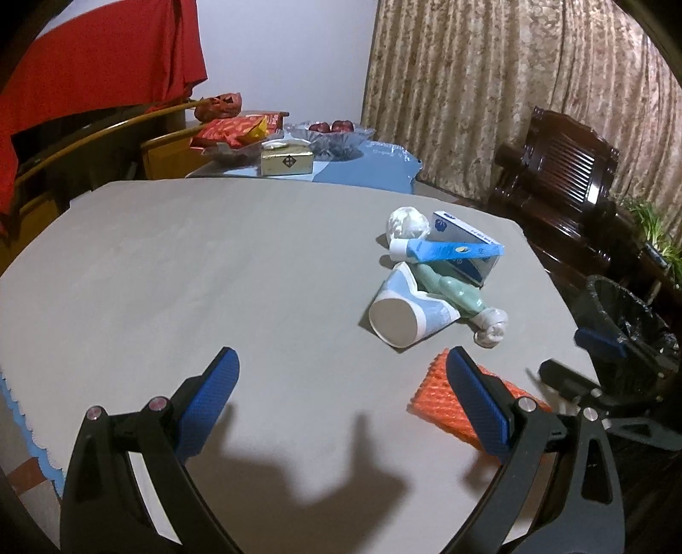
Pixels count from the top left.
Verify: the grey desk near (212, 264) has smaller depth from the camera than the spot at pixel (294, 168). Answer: yes
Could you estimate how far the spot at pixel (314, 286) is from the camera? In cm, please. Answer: 28.6 cm
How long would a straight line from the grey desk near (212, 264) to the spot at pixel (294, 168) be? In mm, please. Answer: 341 mm
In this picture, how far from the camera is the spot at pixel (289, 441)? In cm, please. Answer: 15.9 cm
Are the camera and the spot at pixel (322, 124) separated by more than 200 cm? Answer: no
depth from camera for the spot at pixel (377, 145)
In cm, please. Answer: 90.5 cm
